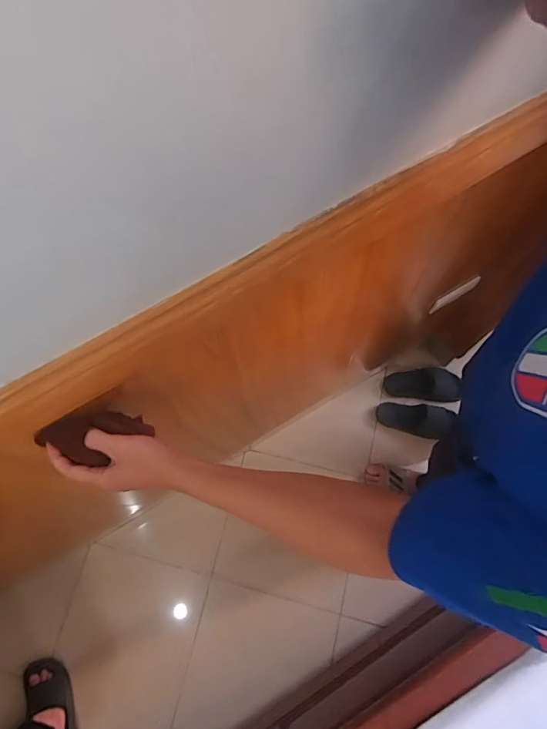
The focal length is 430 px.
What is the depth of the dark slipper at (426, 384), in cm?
143.9
